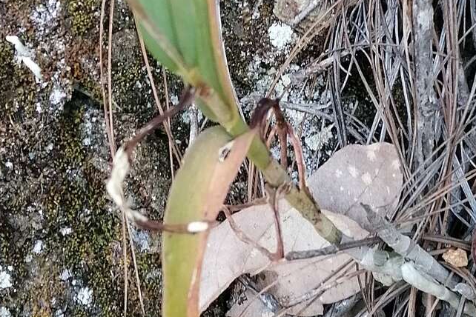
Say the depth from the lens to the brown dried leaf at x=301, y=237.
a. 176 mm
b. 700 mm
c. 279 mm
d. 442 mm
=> c.
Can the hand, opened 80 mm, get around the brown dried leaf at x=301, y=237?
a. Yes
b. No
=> a.
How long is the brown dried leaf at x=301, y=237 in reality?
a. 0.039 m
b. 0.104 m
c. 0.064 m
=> c.
